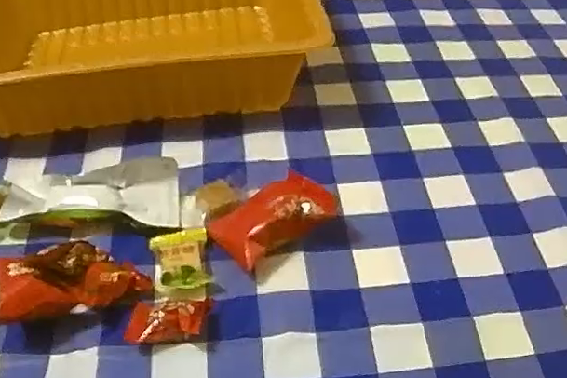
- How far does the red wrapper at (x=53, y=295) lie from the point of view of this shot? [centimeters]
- The depth is 35.0 centimeters.
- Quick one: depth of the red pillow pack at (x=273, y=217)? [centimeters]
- Close to 37.2 centimeters.
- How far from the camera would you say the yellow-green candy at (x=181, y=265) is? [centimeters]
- Approximately 37.3 centimeters.
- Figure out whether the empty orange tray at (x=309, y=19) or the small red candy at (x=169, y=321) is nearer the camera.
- The closer one is the small red candy.
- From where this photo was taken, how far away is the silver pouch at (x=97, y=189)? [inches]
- It's roughly 16.3 inches from the lens.
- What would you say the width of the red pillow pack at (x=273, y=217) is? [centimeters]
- Something like 3.5 centimeters.
